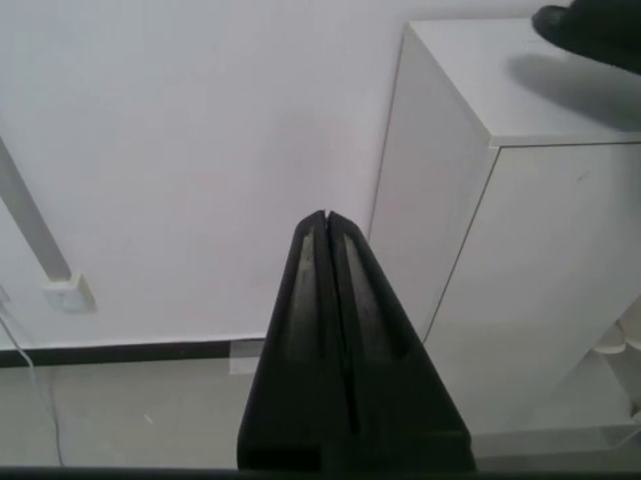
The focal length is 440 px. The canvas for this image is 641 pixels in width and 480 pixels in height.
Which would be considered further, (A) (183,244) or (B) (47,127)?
(A) (183,244)

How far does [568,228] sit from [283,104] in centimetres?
36.4

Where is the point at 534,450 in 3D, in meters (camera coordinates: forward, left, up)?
(0.896, -0.422, -0.417)

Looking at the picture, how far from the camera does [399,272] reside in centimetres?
58.6

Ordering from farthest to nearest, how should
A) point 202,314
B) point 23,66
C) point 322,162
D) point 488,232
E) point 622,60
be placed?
point 202,314, point 322,162, point 23,66, point 488,232, point 622,60

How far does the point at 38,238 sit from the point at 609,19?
754mm

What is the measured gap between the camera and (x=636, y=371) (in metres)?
0.829

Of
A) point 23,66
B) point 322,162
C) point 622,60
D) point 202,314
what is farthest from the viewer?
point 202,314

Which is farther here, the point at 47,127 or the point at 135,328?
the point at 135,328

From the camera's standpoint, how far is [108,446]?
33.37 inches

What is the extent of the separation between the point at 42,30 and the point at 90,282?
44.1 cm

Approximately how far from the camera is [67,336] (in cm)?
88.5

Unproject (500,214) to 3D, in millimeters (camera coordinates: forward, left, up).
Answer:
(378, -148, 21)

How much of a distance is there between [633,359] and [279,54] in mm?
817

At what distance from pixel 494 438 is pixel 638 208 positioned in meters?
0.645

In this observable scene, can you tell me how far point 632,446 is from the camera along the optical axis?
37.07 inches

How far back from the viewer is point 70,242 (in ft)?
2.313

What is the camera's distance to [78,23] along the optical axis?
0.486 metres

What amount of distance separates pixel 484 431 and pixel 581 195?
0.556 metres

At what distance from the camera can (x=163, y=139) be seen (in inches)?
23.48

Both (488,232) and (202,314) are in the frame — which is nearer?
(488,232)

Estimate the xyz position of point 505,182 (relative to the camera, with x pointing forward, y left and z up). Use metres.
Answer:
(0.355, -0.143, 0.045)

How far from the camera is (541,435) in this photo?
2.937ft
